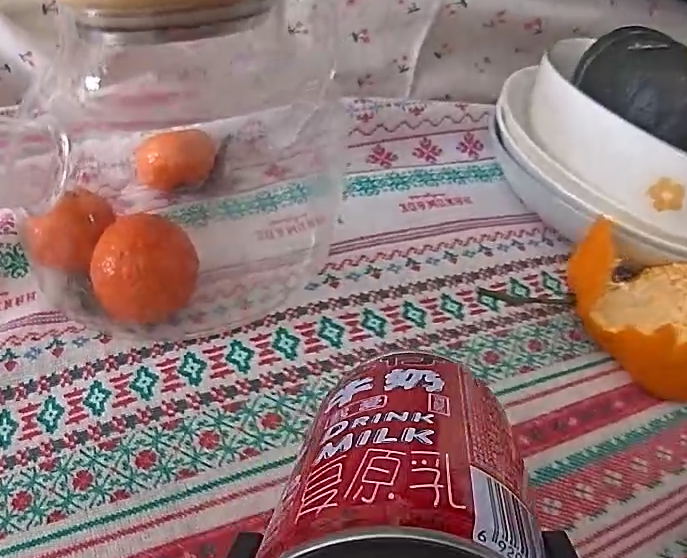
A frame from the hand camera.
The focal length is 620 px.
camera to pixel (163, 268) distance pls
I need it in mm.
215 millimeters
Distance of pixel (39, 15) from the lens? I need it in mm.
299 millimeters
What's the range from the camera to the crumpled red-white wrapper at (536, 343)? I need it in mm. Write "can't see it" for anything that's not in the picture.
can't see it
